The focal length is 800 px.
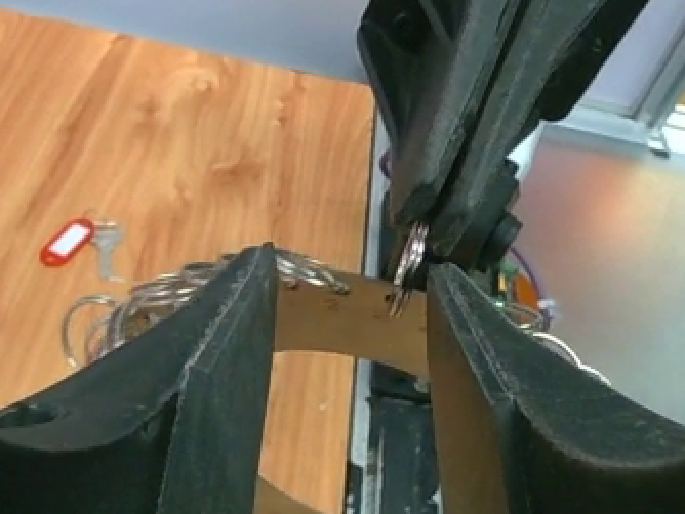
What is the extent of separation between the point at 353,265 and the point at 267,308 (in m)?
0.510

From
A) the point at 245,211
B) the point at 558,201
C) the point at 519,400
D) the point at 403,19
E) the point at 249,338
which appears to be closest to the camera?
the point at 519,400

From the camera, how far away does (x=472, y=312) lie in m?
0.110

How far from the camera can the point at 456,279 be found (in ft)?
0.414

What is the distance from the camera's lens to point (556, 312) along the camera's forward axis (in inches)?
25.78

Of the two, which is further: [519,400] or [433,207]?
[433,207]

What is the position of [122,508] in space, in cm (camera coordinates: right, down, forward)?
(-1.4, 1.6, 5.3)

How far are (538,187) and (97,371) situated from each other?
0.701 metres

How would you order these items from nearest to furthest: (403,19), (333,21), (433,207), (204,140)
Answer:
1. (433,207)
2. (403,19)
3. (204,140)
4. (333,21)

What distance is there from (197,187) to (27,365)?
202 mm

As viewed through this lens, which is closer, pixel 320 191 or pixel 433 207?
pixel 433 207

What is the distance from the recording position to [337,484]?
0.522m

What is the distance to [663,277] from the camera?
707 millimetres

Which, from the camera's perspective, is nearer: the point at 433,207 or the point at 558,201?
the point at 433,207

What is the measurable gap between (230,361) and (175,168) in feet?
1.926

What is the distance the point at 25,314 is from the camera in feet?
1.807

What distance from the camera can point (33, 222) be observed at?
1.971 feet

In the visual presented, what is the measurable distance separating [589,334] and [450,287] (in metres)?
0.560

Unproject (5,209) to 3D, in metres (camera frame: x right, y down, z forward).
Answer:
(-0.254, -0.036, 0.602)

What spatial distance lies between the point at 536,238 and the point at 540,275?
0.142 feet

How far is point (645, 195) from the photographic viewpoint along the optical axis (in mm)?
777

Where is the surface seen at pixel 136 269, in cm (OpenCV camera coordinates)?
(-15.1, 0.8, 59.4)

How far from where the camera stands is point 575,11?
0.149 meters
